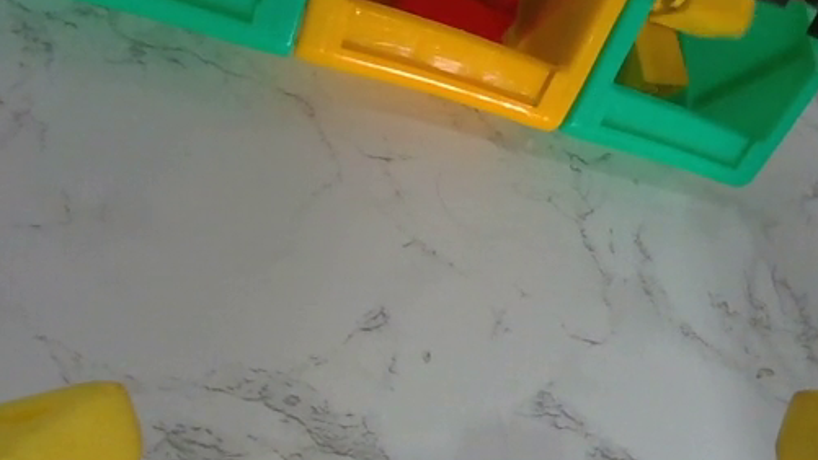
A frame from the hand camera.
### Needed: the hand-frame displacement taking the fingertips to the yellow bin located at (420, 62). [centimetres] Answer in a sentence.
Using the gripper's own axes, the move from the fingertips to the yellow bin located at (420, 62) is 1.7 cm left, 0.1 cm up and 18.7 cm forward.

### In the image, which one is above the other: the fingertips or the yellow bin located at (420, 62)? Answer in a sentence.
In the image, the yellow bin located at (420, 62) is above the fingertips.

